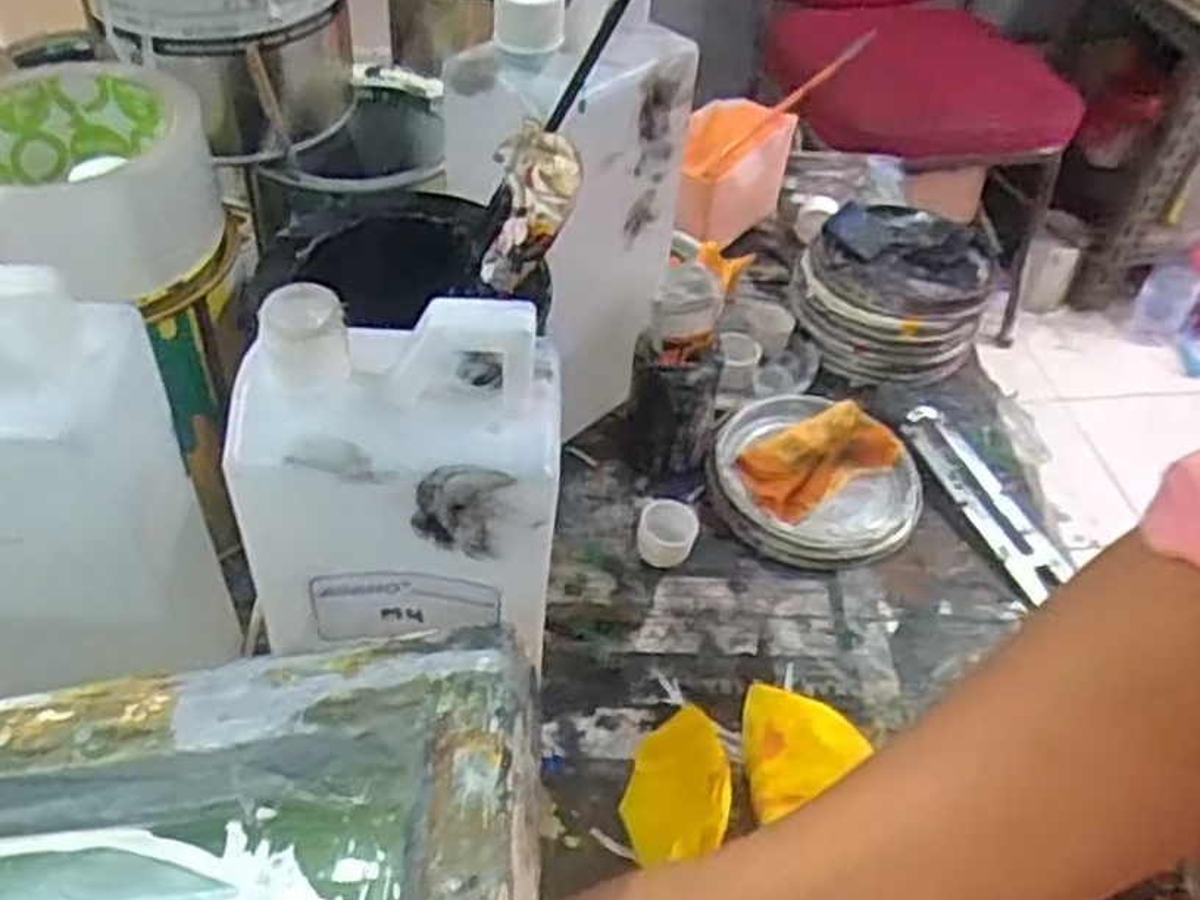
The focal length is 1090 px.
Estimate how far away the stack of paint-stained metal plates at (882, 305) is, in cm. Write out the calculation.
Opposite edges: (791, 295), (992, 294)
Real span ≈ 11.5 cm
Span in pixels = √((992 − 791)² + (295 − 294)²) = 201 px
Distance from the camera = focal length × real span ÷ span in pixels = 1090 × 11.5 ÷ 201 = 62.4 cm
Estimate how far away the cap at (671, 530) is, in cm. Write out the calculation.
Opposite edges: (666, 498), (666, 570)
Real span ≈ 3.4 cm
Span in pixels = 570 − 498 = 72 px
Distance from the camera = focal length × real span ÷ span in pixels = 1090 × 3.4 ÷ 72 = 51.5 cm
